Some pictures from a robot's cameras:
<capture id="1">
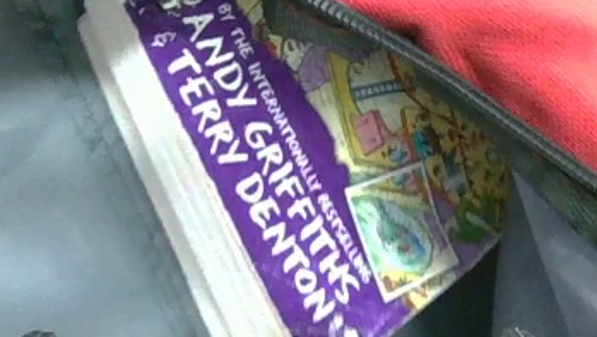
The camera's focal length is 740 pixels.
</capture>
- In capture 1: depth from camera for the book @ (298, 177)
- Roughly 9.0 inches from the viewpoint.
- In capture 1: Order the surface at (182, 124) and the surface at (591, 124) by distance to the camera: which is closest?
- Going with the surface at (591, 124).
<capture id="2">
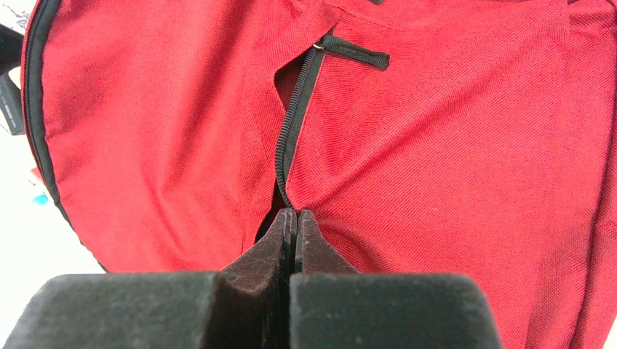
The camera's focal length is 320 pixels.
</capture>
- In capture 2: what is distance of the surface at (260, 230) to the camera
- Close to 8.5 inches.
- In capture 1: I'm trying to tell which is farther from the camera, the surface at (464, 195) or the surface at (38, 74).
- I think the surface at (464, 195).
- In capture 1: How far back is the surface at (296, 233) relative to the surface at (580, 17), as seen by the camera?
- Around 3.5 inches deeper.
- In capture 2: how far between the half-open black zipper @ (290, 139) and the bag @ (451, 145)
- Roughly 3.8 inches in a straight line.
